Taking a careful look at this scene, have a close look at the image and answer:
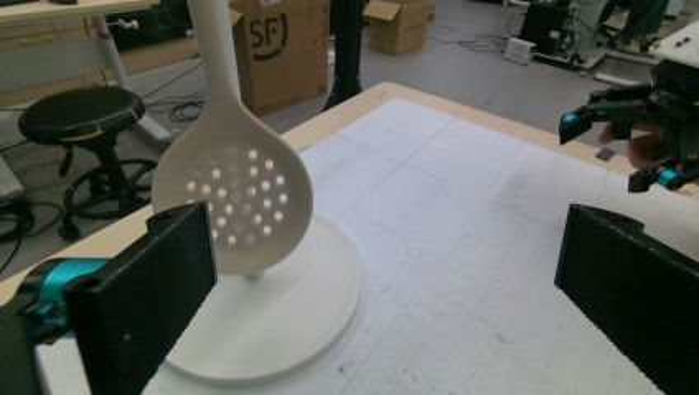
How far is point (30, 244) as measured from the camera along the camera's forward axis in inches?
46.63

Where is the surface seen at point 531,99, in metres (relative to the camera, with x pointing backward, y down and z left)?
(-2.294, -0.627, -1.185)

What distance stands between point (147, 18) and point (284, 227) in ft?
8.770

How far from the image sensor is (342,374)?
285 mm

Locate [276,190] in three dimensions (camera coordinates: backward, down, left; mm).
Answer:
(-247, -4, 50)

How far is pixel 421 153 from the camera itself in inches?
21.66

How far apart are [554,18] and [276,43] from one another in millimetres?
2176

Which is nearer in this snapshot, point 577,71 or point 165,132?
point 165,132

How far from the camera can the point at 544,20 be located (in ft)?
8.866

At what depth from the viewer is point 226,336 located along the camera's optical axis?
0.964 feet

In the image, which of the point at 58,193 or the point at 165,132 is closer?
the point at 58,193

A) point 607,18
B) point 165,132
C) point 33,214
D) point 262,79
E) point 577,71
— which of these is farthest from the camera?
point 607,18

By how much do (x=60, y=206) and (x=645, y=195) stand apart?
1715mm

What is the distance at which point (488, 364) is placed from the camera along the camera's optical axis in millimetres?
298

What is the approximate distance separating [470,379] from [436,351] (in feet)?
0.110

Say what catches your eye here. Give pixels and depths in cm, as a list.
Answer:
- spoon (239, 204): 24.7 cm

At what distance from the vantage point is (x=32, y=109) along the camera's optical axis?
1008 millimetres

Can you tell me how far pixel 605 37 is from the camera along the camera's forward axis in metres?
3.246
